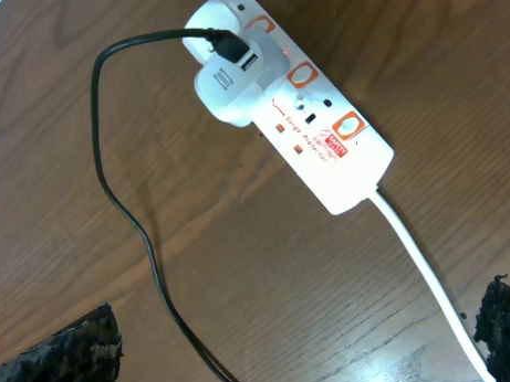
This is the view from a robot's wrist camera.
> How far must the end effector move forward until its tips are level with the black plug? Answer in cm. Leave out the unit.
19.3
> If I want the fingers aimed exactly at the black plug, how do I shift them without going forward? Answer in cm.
4.0 to the left, 6.4 up
